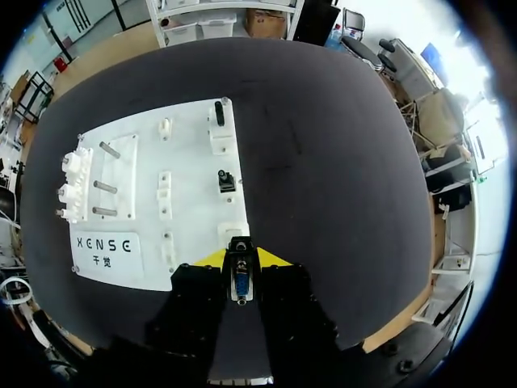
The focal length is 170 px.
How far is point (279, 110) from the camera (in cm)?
23.9
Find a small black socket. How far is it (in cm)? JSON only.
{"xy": [224, 180], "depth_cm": 17.7}
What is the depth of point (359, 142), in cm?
24.4
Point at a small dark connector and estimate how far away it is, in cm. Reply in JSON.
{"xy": [240, 279], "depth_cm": 9.9}
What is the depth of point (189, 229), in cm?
18.5
